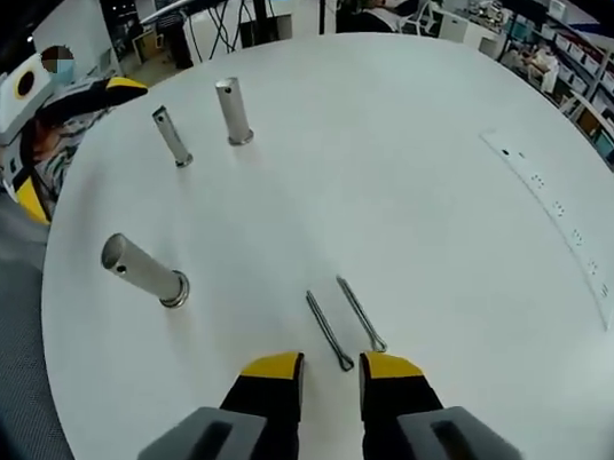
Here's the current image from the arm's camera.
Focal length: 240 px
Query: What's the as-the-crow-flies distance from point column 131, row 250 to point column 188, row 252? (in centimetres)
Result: 6.4 centimetres
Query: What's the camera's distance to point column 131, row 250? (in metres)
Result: 0.098 metres
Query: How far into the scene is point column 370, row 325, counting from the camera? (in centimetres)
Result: 12.9 centimetres
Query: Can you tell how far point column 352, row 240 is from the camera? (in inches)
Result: 6.2 inches
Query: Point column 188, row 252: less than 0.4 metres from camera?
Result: yes
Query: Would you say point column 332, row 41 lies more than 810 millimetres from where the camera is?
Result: no
